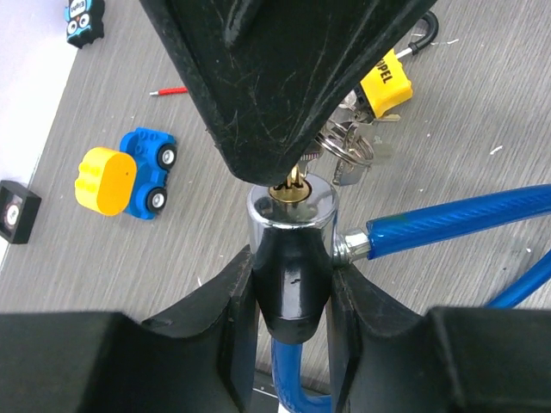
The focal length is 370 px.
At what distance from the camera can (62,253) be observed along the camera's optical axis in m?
0.49

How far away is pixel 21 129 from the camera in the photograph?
52.9 cm

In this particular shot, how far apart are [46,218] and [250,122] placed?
53.4cm

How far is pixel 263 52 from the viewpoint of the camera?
6.6cm

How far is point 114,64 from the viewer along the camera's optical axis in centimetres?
47.9

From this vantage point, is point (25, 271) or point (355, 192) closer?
point (355, 192)

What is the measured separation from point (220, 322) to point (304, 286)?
0.04 m

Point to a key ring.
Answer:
[349, 148]

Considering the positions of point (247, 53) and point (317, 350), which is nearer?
point (247, 53)

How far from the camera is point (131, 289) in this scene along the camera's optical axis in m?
0.43

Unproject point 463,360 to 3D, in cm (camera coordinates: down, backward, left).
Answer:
(1.4, -3.2, -1.7)

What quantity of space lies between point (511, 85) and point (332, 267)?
0.813 ft

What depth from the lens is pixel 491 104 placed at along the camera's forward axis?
273 millimetres

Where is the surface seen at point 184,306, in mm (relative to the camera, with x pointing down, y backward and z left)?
(23, -87, 21)

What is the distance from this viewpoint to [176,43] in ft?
0.21

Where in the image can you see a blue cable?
[485, 215]

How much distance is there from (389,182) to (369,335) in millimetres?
261

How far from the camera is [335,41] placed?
0.214 feet

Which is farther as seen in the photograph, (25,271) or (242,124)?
(25,271)
